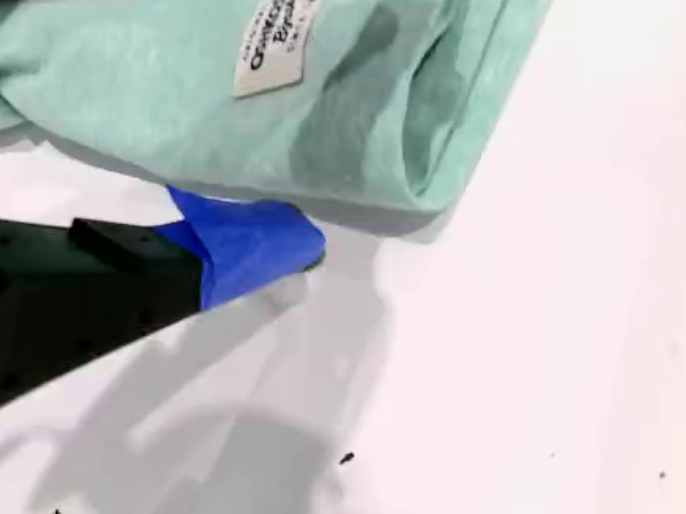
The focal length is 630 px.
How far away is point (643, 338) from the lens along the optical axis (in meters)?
0.076

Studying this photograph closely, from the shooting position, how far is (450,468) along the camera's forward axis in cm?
8.3

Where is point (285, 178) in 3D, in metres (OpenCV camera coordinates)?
(-0.009, -0.012, 0.095)

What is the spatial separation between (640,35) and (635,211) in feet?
0.082

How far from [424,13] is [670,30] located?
33mm

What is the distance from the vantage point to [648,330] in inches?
3.00

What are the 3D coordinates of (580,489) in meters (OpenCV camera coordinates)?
(0.029, 0.028, 0.075)

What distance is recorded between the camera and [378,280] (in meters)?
0.094

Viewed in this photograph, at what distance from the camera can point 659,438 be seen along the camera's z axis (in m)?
0.073

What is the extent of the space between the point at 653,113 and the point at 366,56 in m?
0.039

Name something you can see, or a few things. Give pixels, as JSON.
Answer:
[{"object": "label", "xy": [272, 35]}]

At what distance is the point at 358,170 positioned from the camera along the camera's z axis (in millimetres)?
87

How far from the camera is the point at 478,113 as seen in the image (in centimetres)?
8.9

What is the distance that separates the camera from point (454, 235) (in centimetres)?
9.0

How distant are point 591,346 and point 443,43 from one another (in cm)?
4.6
